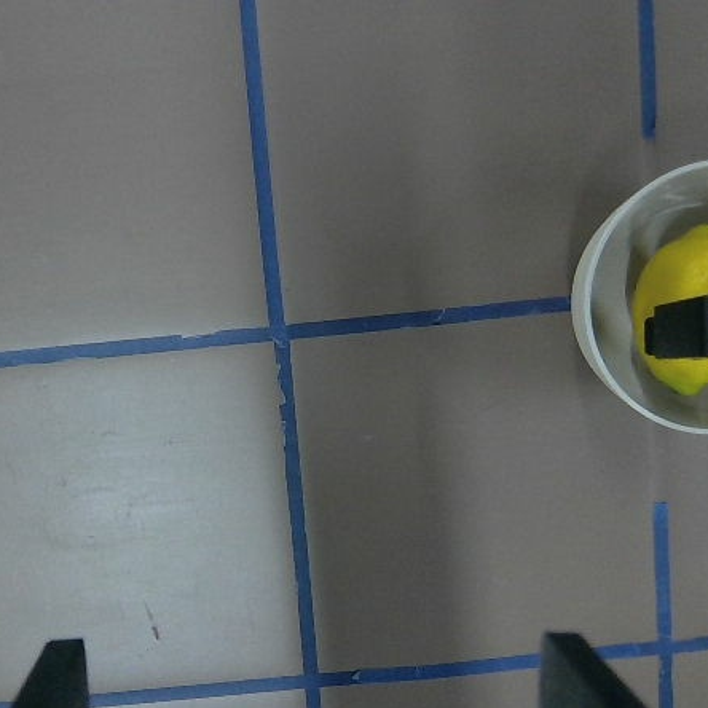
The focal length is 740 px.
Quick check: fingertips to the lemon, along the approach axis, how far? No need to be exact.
27 cm.
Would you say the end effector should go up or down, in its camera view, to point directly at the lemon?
Up.
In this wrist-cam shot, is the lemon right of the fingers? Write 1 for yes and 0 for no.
1
